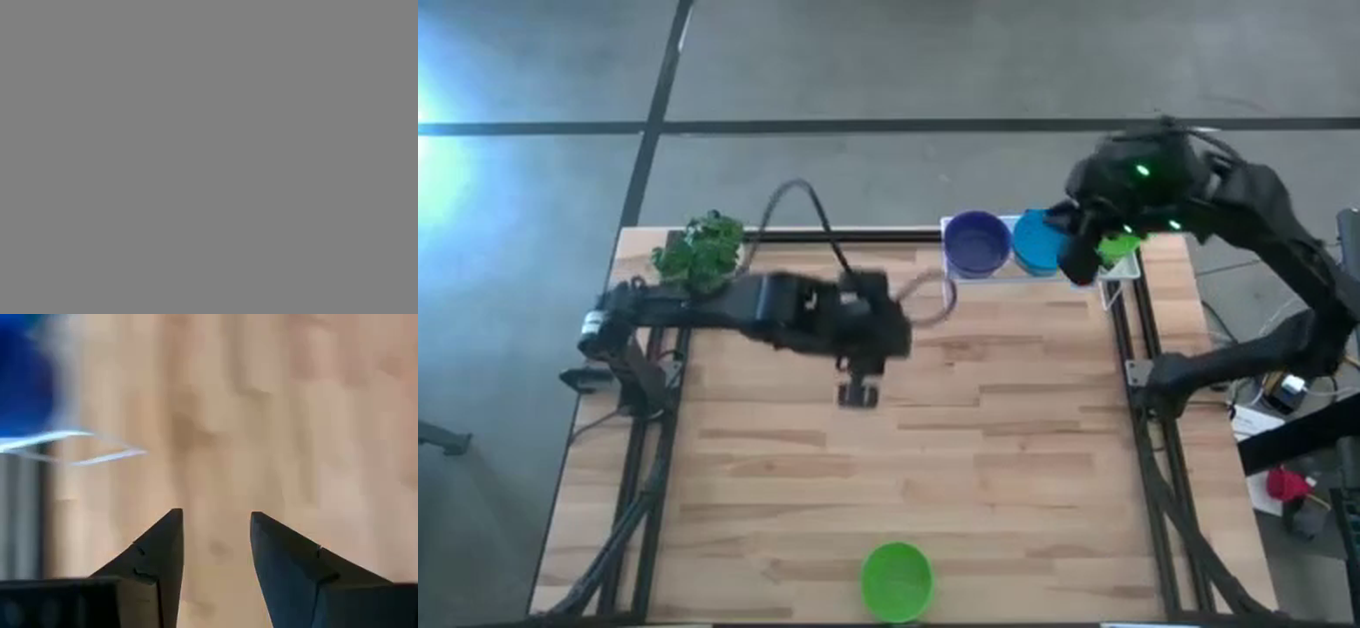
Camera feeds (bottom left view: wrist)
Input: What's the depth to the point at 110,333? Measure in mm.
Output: Estimated at 468 mm.
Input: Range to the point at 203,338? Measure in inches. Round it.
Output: Estimated at 16 in.
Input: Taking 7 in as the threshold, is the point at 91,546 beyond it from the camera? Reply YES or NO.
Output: YES
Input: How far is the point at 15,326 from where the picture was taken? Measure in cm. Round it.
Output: I'd estimate 26 cm.
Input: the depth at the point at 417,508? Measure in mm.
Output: Its depth is about 315 mm.
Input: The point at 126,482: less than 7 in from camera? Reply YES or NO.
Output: NO
